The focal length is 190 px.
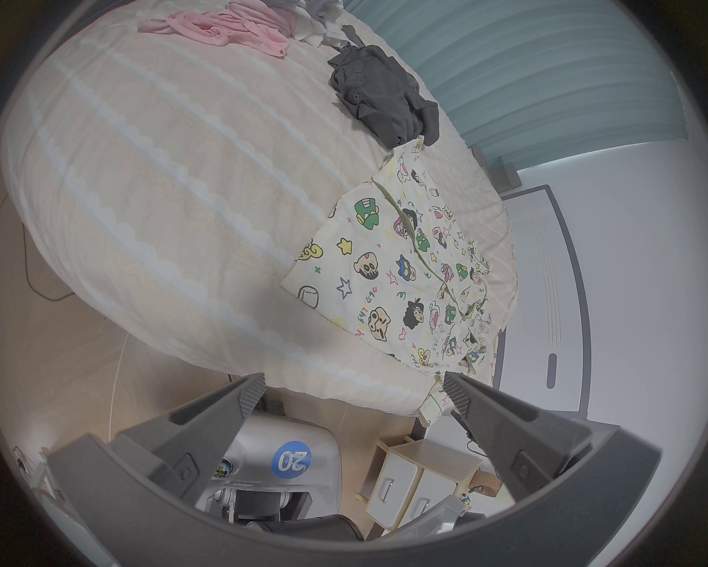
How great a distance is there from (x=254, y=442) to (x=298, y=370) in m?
0.253

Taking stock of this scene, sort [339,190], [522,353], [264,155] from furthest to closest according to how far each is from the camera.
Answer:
1. [522,353]
2. [339,190]
3. [264,155]

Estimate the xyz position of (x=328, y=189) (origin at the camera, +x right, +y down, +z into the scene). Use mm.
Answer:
(-33, -123, 234)

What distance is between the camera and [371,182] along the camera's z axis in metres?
0.286

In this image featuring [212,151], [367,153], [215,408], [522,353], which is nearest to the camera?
[215,408]

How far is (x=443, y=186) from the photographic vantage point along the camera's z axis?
497 millimetres

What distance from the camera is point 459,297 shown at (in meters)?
0.439

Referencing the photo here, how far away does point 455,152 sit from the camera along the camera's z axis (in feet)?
2.315

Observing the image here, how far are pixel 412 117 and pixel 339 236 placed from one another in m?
0.330

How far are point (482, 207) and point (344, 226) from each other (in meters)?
0.761

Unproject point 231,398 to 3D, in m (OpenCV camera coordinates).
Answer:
(-0.051, 0.048, 0.064)

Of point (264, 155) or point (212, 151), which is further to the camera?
point (264, 155)

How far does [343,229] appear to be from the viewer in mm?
236

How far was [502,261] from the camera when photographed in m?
0.620

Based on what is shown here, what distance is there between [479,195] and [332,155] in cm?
81.5

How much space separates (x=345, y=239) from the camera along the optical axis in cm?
23.7

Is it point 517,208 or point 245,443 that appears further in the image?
point 517,208

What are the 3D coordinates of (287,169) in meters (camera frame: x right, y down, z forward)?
(-0.079, -0.135, 0.200)

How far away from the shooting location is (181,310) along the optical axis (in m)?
0.129

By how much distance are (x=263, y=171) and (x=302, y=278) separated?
0.128m

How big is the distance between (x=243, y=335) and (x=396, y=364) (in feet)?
0.721

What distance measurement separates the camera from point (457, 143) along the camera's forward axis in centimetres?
78.1

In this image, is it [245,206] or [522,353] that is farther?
[522,353]
